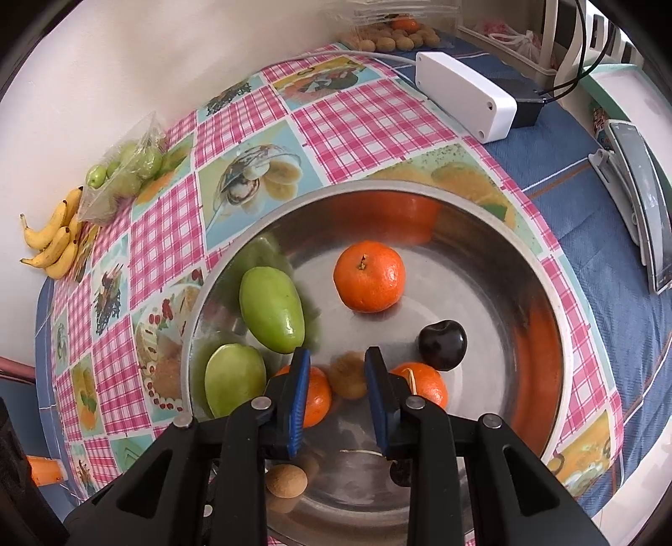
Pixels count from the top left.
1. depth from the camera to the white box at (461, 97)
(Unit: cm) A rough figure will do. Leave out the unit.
16
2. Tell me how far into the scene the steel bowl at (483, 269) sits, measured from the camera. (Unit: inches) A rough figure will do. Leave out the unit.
5
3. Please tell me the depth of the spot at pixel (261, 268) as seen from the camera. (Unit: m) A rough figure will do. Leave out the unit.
0.15
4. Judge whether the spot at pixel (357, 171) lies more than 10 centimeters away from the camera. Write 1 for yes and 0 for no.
1
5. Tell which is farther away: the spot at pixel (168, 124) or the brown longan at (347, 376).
spot at pixel (168, 124)
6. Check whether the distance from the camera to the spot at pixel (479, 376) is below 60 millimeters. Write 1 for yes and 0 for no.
0
